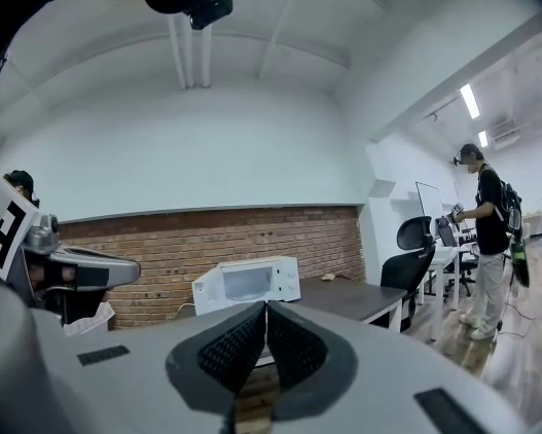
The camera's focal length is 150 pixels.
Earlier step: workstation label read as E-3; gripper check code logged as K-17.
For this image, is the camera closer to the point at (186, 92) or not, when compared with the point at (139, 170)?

No

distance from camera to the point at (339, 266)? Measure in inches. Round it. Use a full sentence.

The image puts the point at (339, 266) at a depth of 57 in.

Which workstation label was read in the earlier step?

The workstation label was read as E-3.

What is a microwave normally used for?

It is normally used for heating or cooking food.

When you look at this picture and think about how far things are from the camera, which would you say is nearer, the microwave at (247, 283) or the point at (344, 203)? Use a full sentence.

Looking at the microwave at (247, 283) and the point at (344, 203), the camera sits closer to the microwave at (247, 283).

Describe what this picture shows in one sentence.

A wide-angle view from a gripper shows a white microwave on a table in front of a brick and white wall, with a person standing near desks and office chairs on the right.

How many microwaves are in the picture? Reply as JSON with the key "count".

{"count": 1}

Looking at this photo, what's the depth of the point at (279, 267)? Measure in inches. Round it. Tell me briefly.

The depth at the point at (279, 267) is 34 in.

